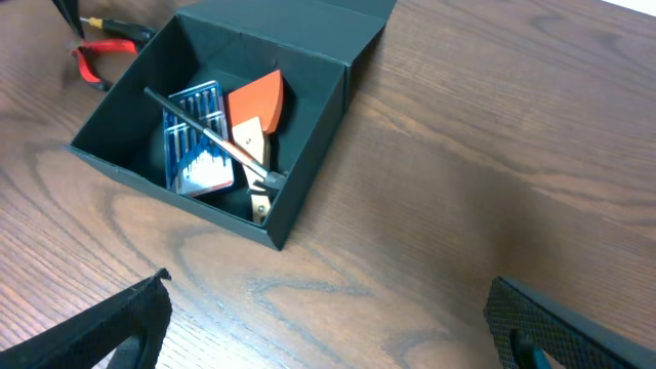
Question: Need depth of point (280, 98) from the camera.
Answer: Approx. 35.9 cm.

Question: From the camera, how far is point (347, 178)?
Answer: Approx. 36.3 cm.

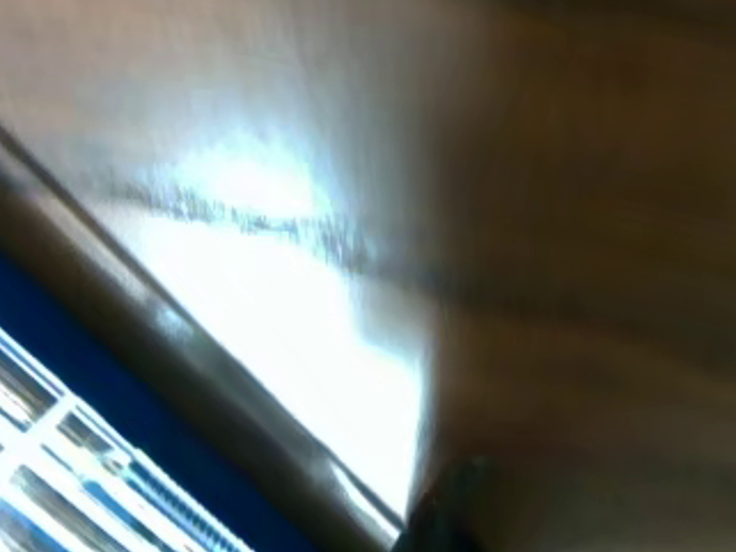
Question: Need depth of point (99, 79) from the camera.
Answer: Approx. 7.6 cm.

Question: From the camera, how far is point (631, 177)?
Answer: Approx. 6.9 cm.

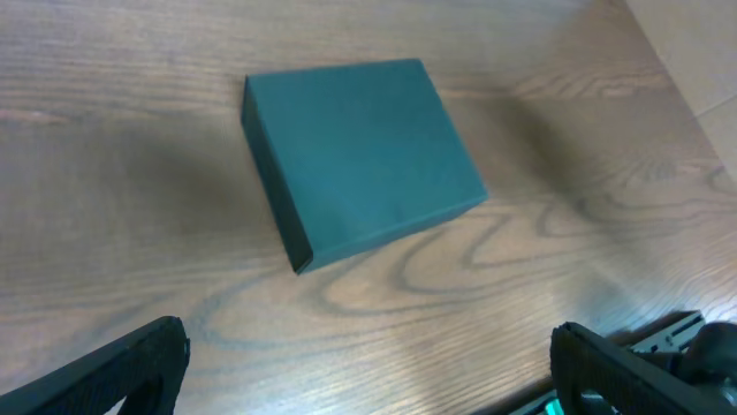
Question: Need depth of point (150, 342) from the camera.
Answer: Approx. 8.1 cm.

Question: From the camera, how far is point (241, 228)?
Answer: Approx. 37.2 cm.

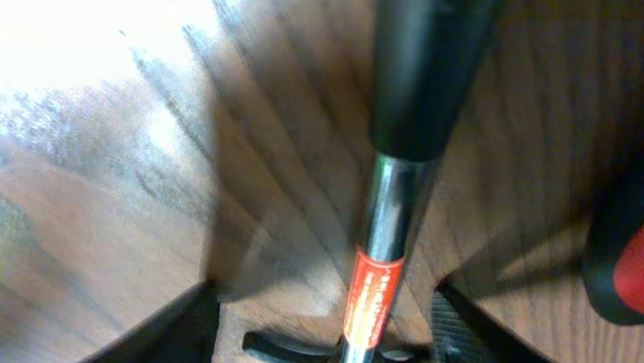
Question: Need depth of point (504, 206) from the camera.
Answer: Approx. 7.3 cm.

Question: From the camera, how far is point (506, 268)?
Answer: Approx. 8.7 cm.

